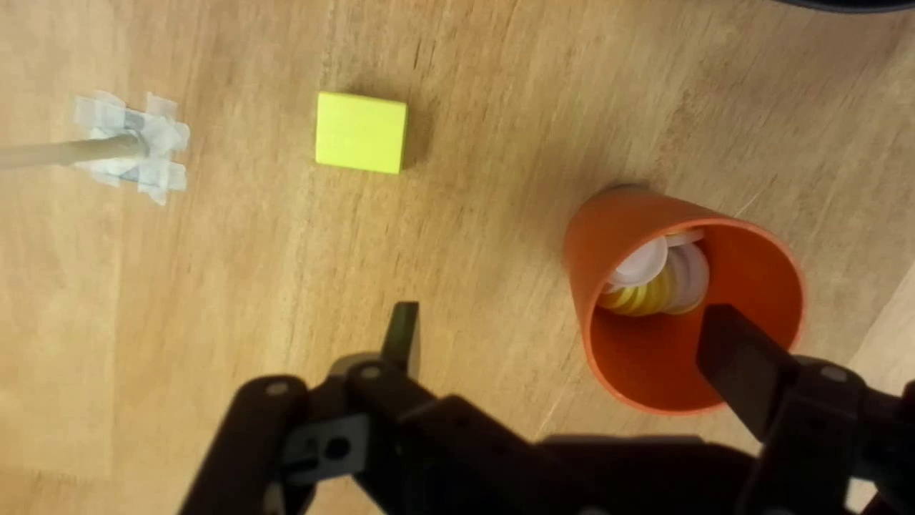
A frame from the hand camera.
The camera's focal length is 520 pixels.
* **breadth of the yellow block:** 3 centimeters
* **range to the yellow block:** 21 centimeters
